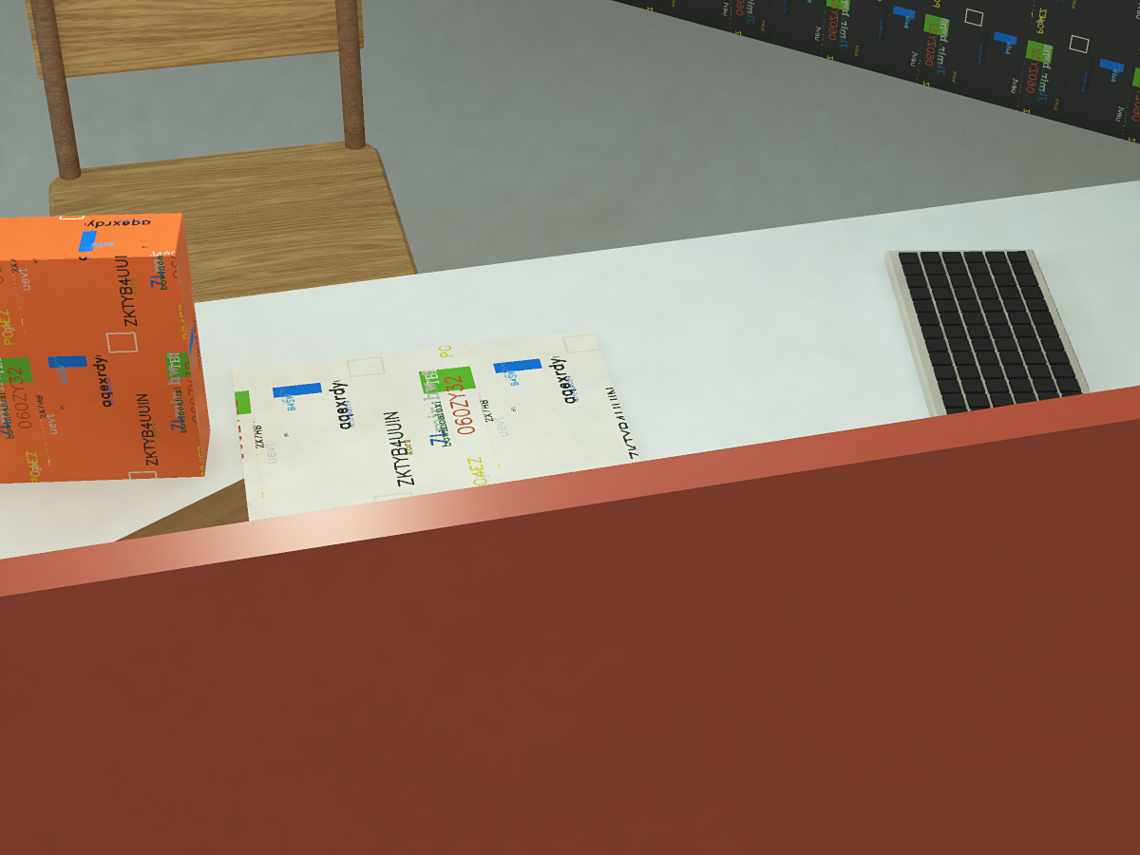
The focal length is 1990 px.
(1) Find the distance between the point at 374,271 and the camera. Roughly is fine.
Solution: 2.4 m.
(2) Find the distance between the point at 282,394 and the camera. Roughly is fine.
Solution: 1.6 m.
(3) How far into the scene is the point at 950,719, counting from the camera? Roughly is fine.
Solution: 0.8 m.
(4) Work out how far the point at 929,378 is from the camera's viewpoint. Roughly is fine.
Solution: 1.6 m.
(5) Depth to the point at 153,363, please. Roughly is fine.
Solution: 1.4 m.
